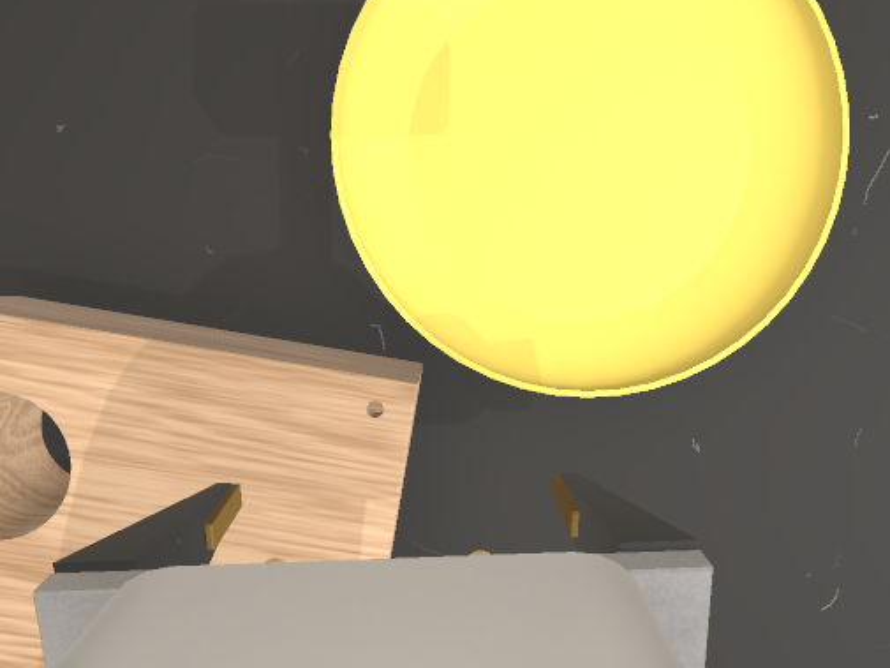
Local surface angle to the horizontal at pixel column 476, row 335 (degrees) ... 31°
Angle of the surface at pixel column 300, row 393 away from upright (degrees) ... 90°
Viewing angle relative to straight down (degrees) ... 4°
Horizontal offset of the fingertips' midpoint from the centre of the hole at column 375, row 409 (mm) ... 19mm
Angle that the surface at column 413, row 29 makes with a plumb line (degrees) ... 64°
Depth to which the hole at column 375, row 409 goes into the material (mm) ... 7mm
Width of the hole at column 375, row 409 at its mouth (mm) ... 5mm
